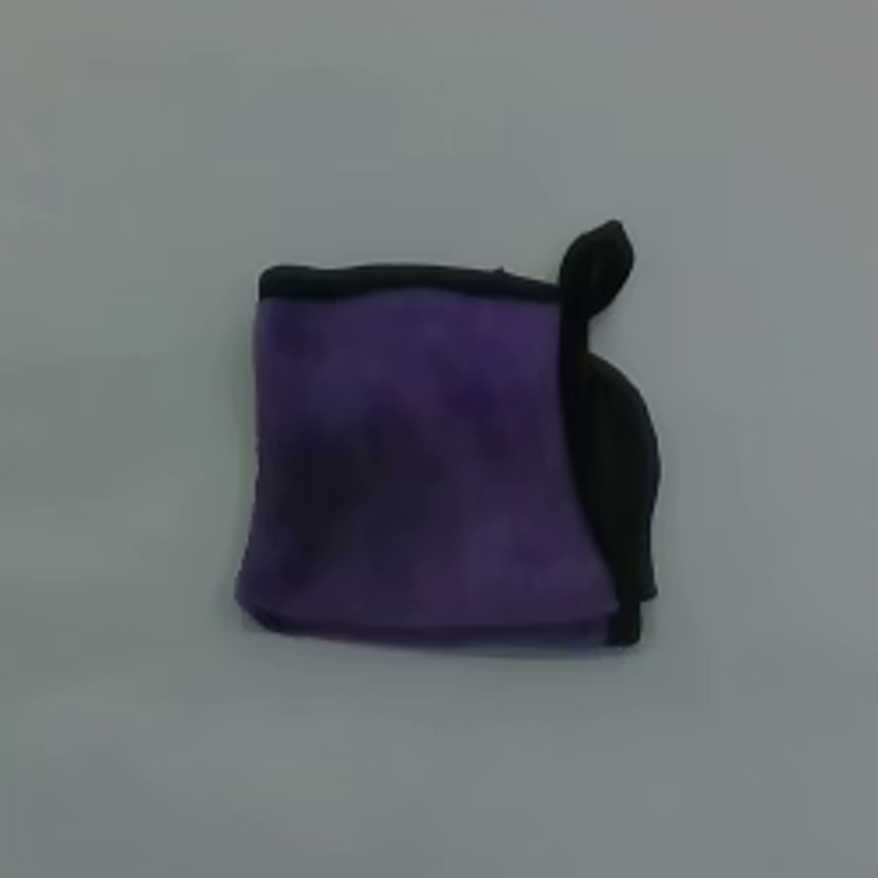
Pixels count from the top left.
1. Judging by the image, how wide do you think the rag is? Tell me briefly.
Maybe 4.3 in.
